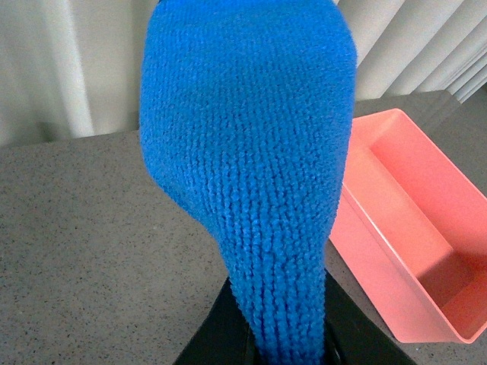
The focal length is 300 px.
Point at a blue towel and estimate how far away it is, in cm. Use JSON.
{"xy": [249, 79], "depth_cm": 10.0}
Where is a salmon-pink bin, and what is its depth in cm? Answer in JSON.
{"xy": [409, 230], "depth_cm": 53.1}
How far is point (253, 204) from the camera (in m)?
0.071
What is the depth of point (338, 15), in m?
0.122
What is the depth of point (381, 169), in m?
0.601
